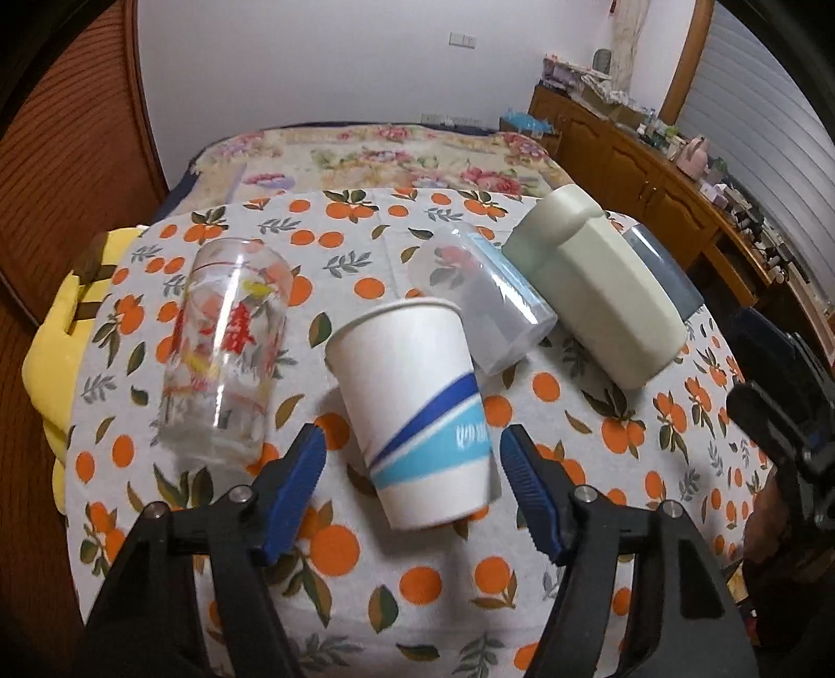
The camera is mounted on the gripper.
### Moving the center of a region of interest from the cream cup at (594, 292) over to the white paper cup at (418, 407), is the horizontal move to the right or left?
left

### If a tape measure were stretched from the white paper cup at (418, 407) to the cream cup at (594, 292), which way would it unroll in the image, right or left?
right

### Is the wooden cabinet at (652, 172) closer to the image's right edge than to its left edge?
yes

